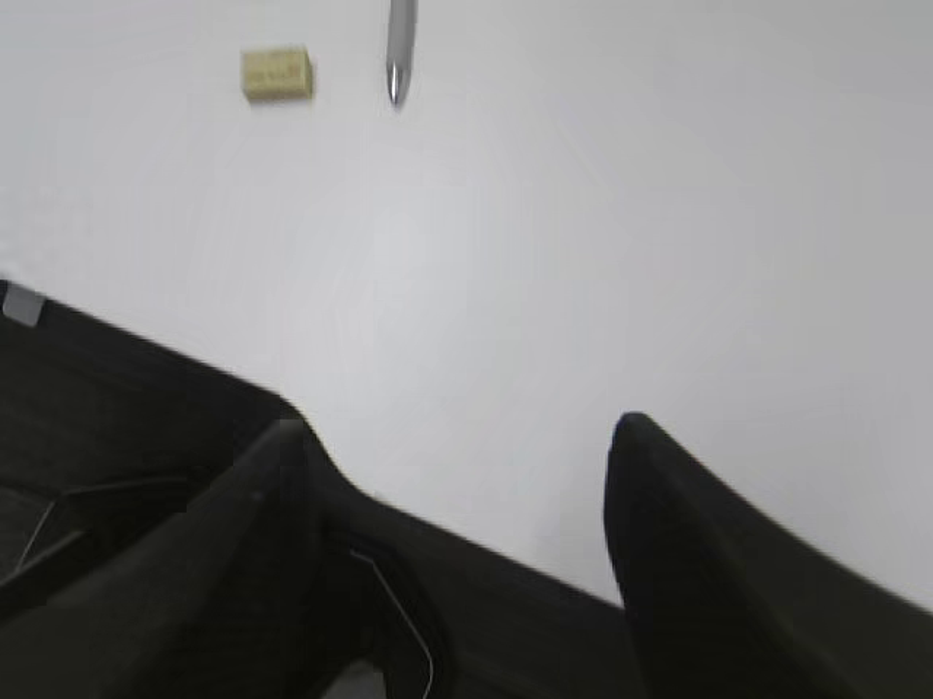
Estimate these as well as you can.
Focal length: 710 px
How big a vertical shift, in the gripper's own frame, aims the gripper at the grey-and-white pen @ 400,44? Round it.
Go 5 centimeters up.

Left or right: where is the grey-and-white pen @ 400,44 relative to the jaws?
Left, I think.

What's the distance to the grey-and-white pen @ 400,44 from the camera position? Round it.
I'd estimate 35 centimeters.

